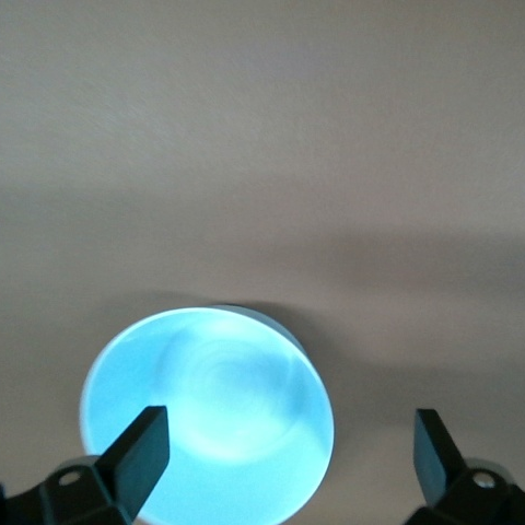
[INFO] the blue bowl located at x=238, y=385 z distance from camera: 232 millimetres
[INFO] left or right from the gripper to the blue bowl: left
